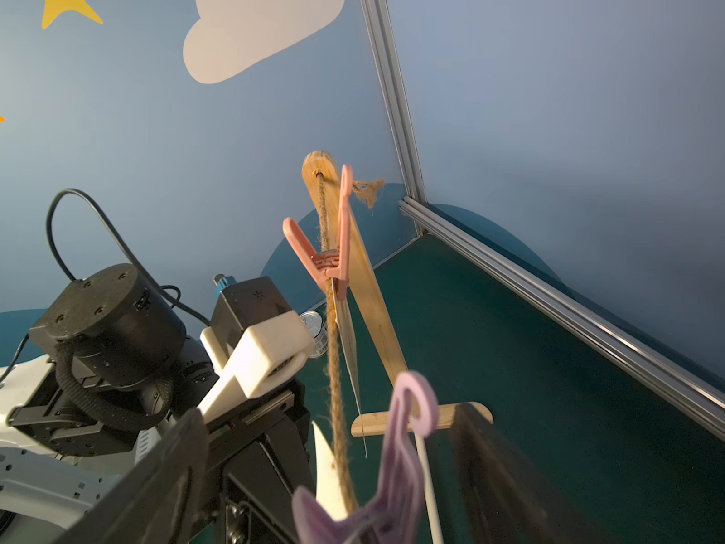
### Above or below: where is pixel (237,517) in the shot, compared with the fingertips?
Pixel (237,517) appears below the fingertips in the shot.

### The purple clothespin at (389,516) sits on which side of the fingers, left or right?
Looks like right.

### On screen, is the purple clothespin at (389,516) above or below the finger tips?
The purple clothespin at (389,516) appears below the finger tips in the picture.

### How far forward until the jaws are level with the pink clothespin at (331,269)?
7.9 centimetres in the pointing direction.

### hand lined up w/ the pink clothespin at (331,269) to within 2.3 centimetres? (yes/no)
Yes.

